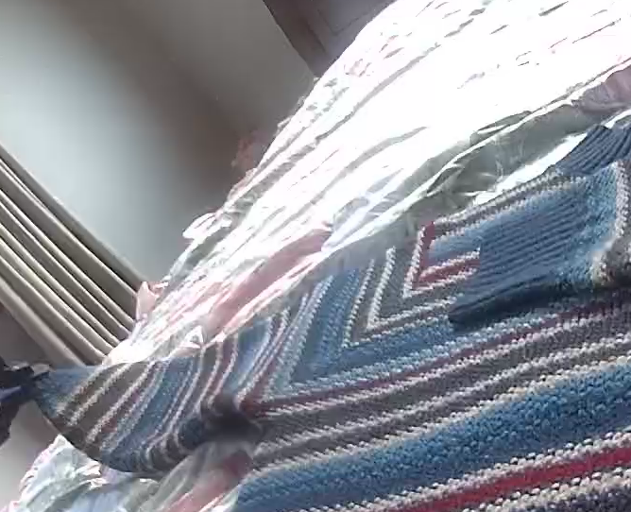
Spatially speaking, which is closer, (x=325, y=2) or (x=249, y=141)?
(x=325, y=2)

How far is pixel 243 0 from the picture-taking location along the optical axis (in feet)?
6.595

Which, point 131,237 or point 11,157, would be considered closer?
point 11,157

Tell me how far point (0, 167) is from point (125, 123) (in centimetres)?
60.0

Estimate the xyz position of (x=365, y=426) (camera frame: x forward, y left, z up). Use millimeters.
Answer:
(273, -23, -83)

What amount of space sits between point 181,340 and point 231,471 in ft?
1.200

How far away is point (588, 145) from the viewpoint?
37.2cm

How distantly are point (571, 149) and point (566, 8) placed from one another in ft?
1.768

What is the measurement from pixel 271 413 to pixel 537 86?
457 mm

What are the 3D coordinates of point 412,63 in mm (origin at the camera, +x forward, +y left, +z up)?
(1139, -174, 400)

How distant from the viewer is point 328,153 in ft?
3.226

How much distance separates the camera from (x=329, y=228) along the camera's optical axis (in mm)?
628

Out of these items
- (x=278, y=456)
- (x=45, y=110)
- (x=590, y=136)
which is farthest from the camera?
(x=45, y=110)

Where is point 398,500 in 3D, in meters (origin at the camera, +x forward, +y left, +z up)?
(0.212, -0.031, -0.095)

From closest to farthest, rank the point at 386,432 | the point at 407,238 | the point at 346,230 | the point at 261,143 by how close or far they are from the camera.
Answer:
1. the point at 386,432
2. the point at 407,238
3. the point at 346,230
4. the point at 261,143

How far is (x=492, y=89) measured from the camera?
0.681 metres

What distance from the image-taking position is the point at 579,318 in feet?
0.736

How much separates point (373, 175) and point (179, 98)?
5.671 ft

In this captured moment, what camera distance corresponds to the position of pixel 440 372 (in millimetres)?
268

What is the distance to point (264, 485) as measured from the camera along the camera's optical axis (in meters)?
0.290

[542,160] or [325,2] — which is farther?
[325,2]

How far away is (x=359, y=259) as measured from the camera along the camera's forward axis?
504 mm

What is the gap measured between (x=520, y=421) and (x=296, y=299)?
342mm
